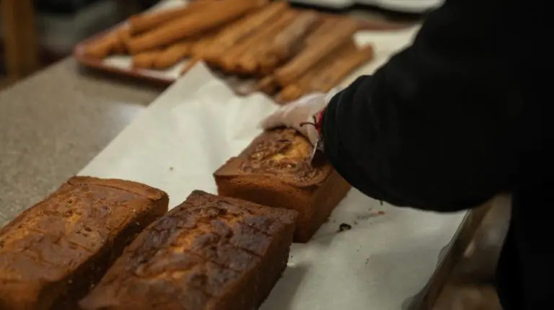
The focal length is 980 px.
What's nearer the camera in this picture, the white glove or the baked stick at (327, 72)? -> The white glove.
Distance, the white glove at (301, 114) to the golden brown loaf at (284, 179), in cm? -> Around 10.0 centimetres.
